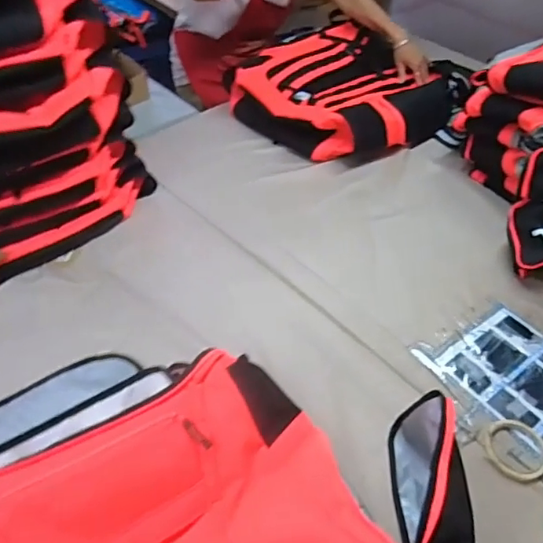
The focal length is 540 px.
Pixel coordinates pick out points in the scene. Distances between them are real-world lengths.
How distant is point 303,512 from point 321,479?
46 mm

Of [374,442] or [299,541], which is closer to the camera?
[299,541]

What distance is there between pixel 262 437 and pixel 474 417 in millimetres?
344

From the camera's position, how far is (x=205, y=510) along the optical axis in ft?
2.186

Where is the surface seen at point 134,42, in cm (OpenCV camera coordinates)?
(-54.3, -91.0, 214.6)

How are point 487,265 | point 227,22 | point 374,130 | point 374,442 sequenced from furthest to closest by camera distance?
point 227,22 > point 374,130 > point 487,265 > point 374,442

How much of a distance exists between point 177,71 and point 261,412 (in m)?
1.249

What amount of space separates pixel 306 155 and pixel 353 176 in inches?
4.91

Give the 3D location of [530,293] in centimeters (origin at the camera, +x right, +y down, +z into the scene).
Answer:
(49.6, 4.2, 101.9)

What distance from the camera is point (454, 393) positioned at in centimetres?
85.9

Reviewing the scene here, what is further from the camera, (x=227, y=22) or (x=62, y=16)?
(x=227, y=22)

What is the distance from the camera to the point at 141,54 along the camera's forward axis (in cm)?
215.8

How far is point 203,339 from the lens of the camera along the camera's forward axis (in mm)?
859

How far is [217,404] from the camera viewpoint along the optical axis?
2.322ft

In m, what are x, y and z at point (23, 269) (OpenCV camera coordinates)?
(-0.445, -0.005, 0.986)

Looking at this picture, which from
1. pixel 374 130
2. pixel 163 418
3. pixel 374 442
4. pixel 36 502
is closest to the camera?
pixel 36 502

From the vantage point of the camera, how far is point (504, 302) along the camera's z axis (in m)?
1.000

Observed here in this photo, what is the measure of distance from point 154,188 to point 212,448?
26.02 inches

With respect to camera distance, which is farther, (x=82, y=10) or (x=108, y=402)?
(x=82, y=10)

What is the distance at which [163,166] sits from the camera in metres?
1.184

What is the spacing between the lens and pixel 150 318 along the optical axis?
0.899 metres

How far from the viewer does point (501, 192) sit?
1219mm

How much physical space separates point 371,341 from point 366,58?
911 mm
